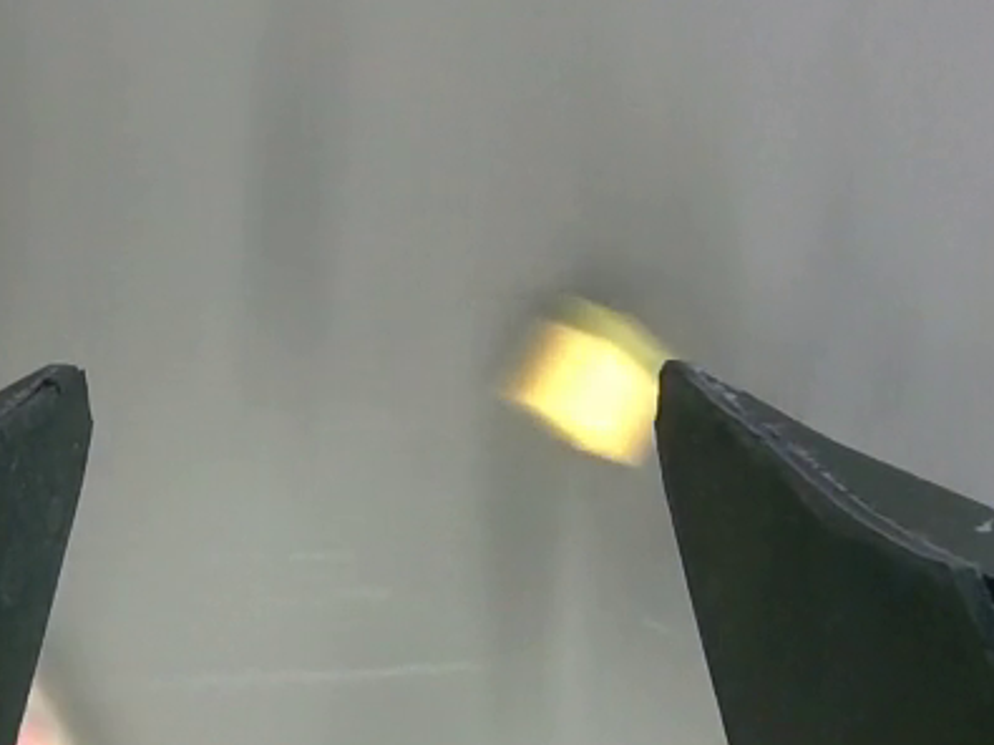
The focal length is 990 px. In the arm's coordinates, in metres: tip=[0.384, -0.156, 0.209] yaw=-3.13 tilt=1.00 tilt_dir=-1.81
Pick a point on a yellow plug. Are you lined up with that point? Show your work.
Yellow plug: pixel (587, 373)
Going straight down, the gripper lands at: (167, 362)
Gap right in the picture ≈ 0.149 m
Gap up in the picture ≈ -0.005 m
Picture right, in the arm's axes = (cos(yaw), sin(yaw)) = (cos(-3.13), sin(-3.13)) = (-1.000, -0.012)
Picture up, in the arm's axes = (-sin(yaw), cos(yaw)) = (0.012, -1.000)
Move = gap right × picture right + gap up × picture up = 0.149 × (-1.000, -0.012) + (-0.005) × (0.012, -1.000) = (-0.149, 0.003) m
New position = tip + move = (0.384, -0.156) + (-0.149, 0.003) = (0.235, -0.153) m
Length of the move = √((-0.149)² + 0.003²) = 0.149 m
Lined up (within 0.02 m)? 0.149 ≥ 0.02, so no
